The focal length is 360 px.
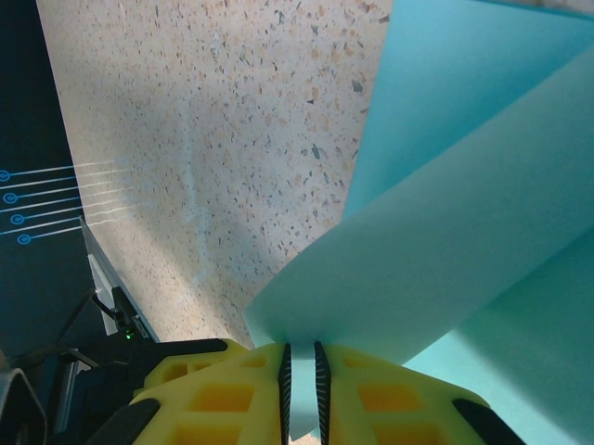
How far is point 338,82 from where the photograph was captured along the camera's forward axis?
0.106 meters

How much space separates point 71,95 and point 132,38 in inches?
10.18

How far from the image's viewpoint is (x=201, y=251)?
0.733ft

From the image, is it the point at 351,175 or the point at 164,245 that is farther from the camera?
the point at 164,245

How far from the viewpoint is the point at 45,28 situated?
0.442m

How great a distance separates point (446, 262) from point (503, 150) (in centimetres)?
2.6

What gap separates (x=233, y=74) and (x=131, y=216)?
239 millimetres

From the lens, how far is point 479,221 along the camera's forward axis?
74 millimetres

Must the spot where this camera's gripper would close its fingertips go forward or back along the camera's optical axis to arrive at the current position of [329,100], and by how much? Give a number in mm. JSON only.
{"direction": "forward", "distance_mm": 18}

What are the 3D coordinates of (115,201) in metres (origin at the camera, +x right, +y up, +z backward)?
(-0.191, 0.026, -0.378)

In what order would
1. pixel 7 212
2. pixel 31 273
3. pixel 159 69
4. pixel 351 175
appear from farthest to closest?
pixel 31 273
pixel 7 212
pixel 159 69
pixel 351 175

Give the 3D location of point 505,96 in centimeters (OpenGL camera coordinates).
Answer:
(4.2, 2.6, -7.2)

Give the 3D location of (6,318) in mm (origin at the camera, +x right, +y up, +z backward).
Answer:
(-510, -161, -627)

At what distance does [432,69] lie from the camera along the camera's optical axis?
0.083 metres

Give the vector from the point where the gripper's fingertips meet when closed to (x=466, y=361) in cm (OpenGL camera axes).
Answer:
(4.3, -0.1, -0.2)

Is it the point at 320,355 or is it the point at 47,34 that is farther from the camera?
the point at 47,34

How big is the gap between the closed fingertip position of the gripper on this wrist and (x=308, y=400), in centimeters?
2.0

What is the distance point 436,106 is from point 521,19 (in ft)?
0.073

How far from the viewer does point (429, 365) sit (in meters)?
0.106

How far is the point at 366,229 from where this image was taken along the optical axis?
3.04 inches

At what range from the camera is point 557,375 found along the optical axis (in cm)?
7.8

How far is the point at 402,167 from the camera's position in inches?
3.79

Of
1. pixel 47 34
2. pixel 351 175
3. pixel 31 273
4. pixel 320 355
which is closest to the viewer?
pixel 320 355

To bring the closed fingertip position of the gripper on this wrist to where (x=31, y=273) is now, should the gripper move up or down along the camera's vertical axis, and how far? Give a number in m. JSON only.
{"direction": "down", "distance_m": 0.048}

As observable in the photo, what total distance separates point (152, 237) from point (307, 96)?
22.8 centimetres

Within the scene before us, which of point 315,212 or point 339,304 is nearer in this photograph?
point 339,304

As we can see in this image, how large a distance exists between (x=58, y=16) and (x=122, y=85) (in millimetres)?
201
